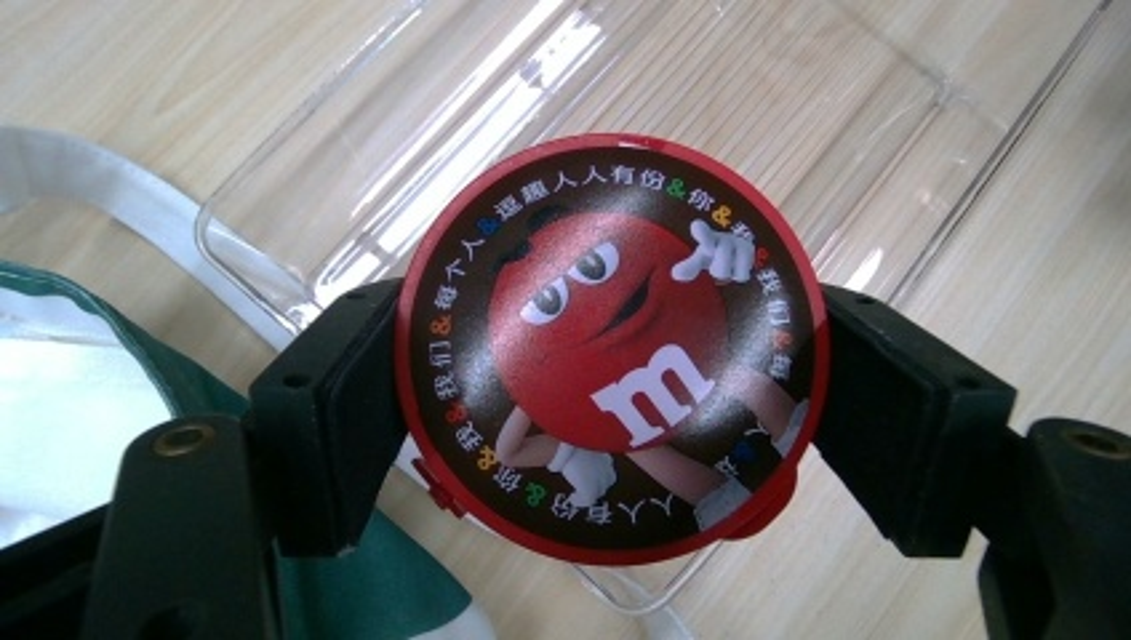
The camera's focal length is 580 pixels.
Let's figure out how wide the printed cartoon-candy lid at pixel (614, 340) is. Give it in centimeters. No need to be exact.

roughly 6 cm

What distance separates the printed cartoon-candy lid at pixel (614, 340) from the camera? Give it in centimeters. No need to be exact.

Roughly 7 cm from the viewpoint.

